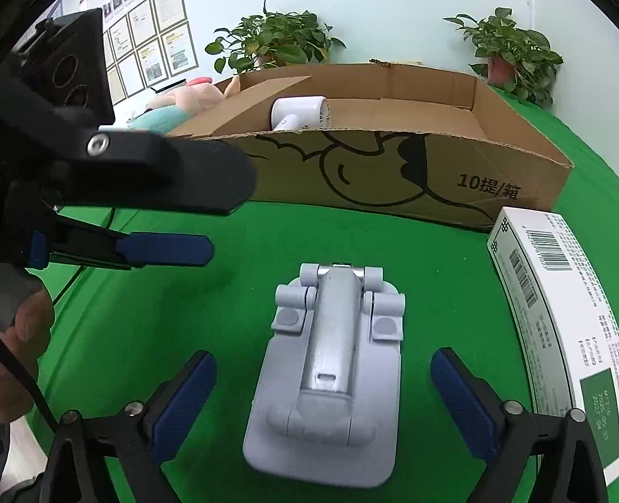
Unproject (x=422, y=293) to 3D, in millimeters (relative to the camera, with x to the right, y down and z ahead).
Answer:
(66, 24, 145)

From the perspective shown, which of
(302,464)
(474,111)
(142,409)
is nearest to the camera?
(142,409)

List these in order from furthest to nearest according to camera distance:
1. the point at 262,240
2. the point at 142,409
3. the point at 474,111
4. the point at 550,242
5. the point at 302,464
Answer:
the point at 474,111, the point at 262,240, the point at 550,242, the point at 302,464, the point at 142,409

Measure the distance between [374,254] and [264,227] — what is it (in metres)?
0.09

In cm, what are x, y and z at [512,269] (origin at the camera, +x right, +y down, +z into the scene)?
(12.4, 0.8, 12.8)

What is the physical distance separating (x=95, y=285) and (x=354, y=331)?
0.799 feet

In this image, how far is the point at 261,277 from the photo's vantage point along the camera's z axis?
0.17 metres

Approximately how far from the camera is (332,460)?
8.3 cm

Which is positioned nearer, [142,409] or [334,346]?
[142,409]

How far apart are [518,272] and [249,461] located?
0.17 meters

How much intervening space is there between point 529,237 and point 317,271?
13.0 cm

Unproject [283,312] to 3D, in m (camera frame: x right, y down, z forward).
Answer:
(-0.013, 0.031, 0.133)

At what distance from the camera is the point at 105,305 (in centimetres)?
17.4

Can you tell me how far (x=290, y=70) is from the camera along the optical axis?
43.2 cm

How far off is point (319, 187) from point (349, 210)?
30mm

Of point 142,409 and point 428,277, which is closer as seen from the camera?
point 142,409

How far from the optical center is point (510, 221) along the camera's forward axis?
129 millimetres

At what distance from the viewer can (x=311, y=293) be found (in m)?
0.14

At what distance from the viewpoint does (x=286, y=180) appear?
19.6 cm

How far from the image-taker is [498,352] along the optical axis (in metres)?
0.11

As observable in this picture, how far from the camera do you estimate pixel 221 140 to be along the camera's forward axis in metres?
0.18

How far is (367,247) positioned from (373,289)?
49 mm

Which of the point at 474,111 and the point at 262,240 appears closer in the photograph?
the point at 262,240
